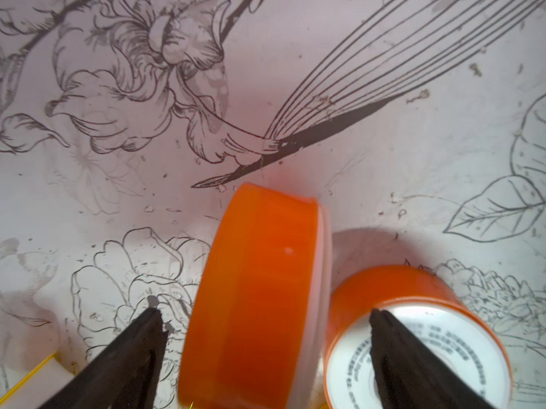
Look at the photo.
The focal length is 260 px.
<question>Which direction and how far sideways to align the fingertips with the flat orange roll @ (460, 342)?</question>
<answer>From here, 2.7 in to the right.</answer>
